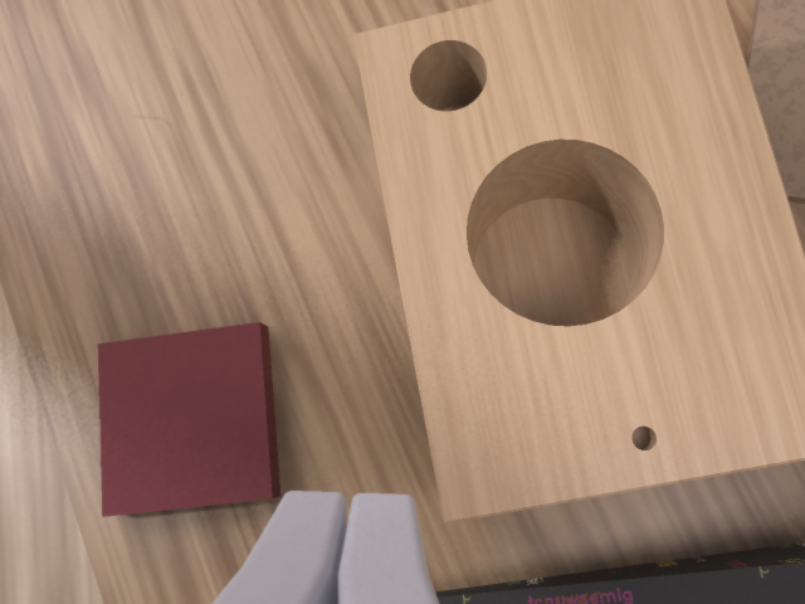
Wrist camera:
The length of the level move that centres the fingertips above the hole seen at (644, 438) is 2.0 inches.
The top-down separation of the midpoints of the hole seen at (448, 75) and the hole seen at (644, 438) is 3.3 inches.
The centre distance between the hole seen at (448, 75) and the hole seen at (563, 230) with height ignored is 1.7 inches.
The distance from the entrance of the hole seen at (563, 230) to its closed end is 1.5 inches.
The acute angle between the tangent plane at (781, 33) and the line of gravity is 90 degrees.
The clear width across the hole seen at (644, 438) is 0.2 inches.
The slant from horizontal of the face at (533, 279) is 0 degrees.
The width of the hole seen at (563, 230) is 1.5 inches.
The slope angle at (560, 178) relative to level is 90 degrees.
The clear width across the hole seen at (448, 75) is 0.7 inches.
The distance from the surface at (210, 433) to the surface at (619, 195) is 4.6 inches.
